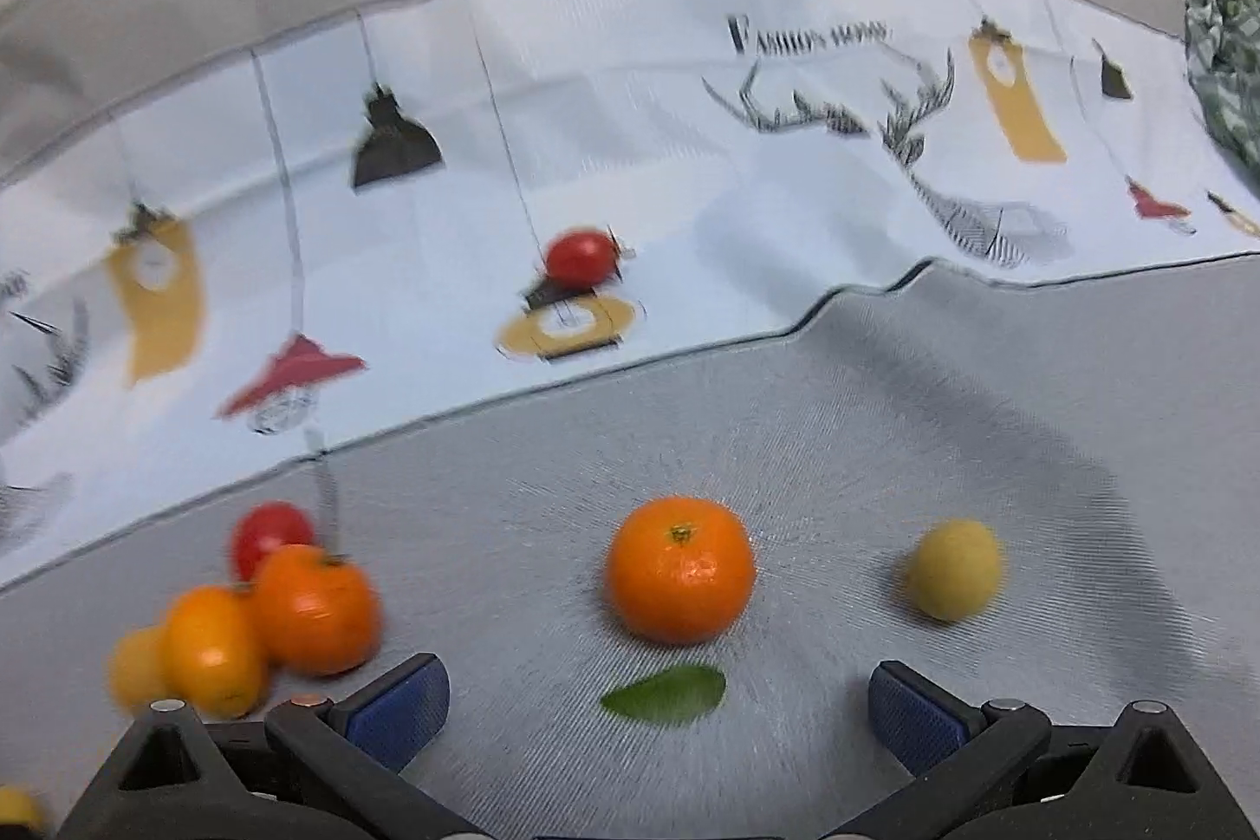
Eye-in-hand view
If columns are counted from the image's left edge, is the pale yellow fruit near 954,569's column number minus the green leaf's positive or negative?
positive
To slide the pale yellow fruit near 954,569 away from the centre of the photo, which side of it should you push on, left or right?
left
